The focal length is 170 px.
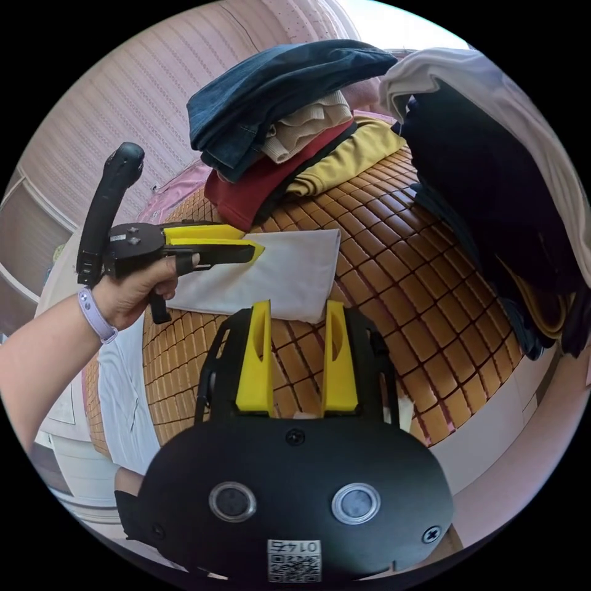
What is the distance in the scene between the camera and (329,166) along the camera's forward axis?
277 millimetres

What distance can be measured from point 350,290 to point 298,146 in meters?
0.248

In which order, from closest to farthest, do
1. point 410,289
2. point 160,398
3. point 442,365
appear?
point 442,365 < point 410,289 < point 160,398

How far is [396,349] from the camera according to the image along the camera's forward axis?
0.160m

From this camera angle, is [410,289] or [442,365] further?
[410,289]

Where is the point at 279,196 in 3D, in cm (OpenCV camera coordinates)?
(-3.3, -19.9, 28.9)

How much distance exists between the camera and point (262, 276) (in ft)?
0.818

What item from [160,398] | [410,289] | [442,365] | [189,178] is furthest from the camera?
[189,178]

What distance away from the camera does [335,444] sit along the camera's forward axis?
0.136ft

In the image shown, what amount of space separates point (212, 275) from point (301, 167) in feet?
0.882

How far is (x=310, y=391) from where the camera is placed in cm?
17.5

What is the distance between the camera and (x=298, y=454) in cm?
3.9

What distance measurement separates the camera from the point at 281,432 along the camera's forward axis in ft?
0.148

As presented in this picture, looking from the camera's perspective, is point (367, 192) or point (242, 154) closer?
point (242, 154)

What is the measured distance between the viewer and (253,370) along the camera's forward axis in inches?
2.79

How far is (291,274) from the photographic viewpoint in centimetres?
23.4

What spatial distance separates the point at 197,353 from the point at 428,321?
31.4 centimetres

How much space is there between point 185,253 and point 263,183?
0.198m

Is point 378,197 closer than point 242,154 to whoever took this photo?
No

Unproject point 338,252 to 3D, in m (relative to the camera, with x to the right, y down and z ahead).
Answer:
(0.058, -0.068, 0.228)

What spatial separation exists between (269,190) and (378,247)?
0.694ft

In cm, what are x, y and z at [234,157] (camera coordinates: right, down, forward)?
(-9.2, -21.4, 19.2)

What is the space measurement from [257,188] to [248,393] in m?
0.313
